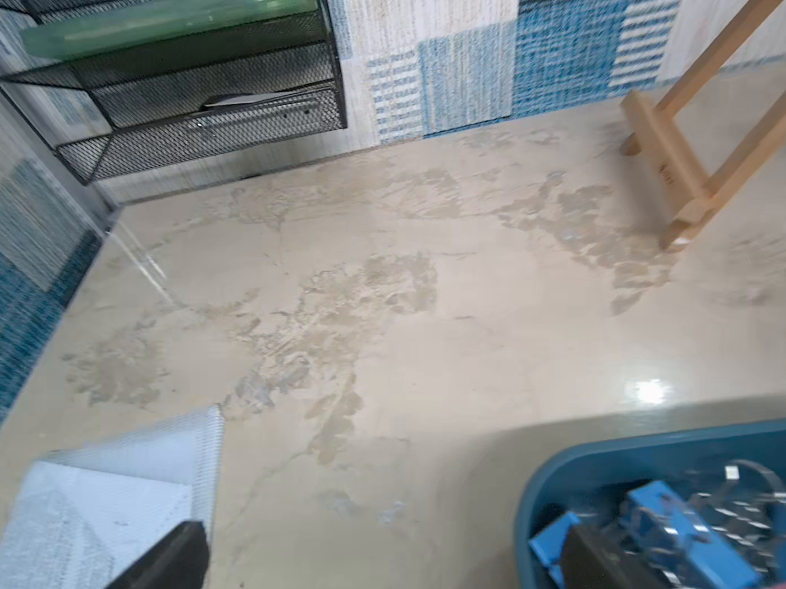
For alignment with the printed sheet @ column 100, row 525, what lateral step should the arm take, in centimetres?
20.3 cm left
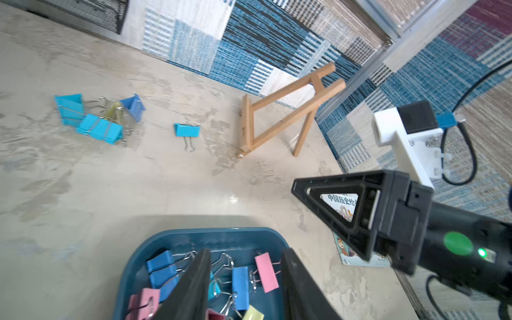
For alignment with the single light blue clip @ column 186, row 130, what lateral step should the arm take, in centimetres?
13.2 cm left
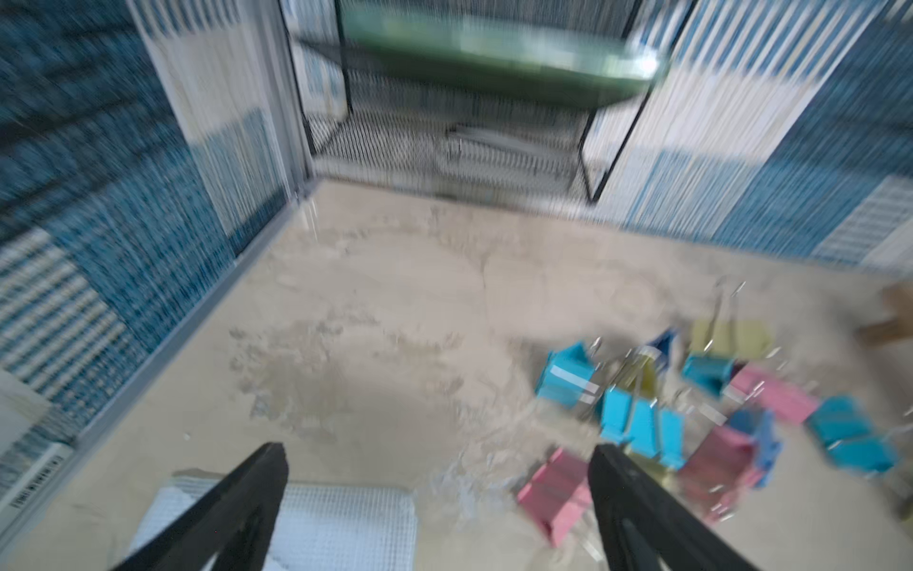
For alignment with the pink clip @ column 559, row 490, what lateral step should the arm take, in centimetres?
7.7 cm right
